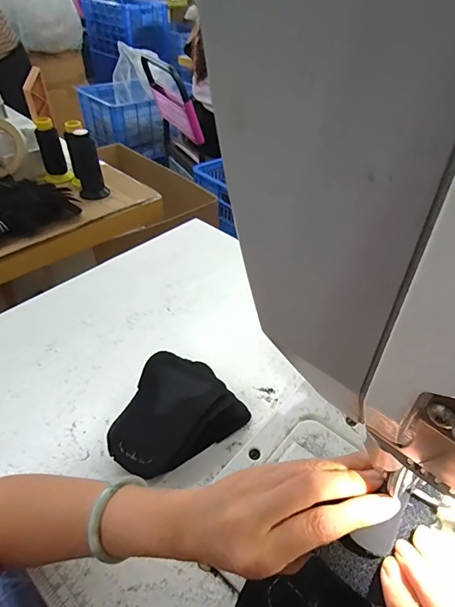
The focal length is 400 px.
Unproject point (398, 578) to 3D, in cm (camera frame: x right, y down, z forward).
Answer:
(8.3, 13.3, 18.3)

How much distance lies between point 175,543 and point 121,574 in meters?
0.133

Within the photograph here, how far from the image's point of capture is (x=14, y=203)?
0.667 m

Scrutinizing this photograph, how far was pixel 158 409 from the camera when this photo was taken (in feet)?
1.401

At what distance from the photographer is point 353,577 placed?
195mm

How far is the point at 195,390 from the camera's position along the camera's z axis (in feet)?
1.425

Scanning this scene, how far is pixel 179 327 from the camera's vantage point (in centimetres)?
57.2

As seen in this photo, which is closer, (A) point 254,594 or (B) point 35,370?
(A) point 254,594

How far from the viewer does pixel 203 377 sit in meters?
0.444

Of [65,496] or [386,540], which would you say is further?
[65,496]

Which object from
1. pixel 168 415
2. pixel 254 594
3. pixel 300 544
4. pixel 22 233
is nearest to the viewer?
pixel 300 544

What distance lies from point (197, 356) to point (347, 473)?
32.7 cm

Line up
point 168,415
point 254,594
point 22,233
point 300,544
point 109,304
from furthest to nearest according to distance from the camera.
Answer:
point 22,233, point 109,304, point 168,415, point 254,594, point 300,544

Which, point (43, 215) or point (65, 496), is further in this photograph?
point (43, 215)

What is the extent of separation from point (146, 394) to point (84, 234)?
0.439m

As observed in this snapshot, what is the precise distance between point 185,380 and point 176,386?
0.040 ft

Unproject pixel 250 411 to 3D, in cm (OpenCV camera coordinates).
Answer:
(2.8, 13.2, 47.4)

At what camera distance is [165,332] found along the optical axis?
56.4 cm

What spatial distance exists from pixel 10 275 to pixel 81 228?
14.7 cm

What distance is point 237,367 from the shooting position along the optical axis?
0.524 metres

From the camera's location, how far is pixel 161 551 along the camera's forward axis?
10.35 inches

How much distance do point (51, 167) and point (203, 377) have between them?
0.628 m

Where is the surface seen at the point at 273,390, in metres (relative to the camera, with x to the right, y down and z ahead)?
(0.058, 0.112, 0.497)
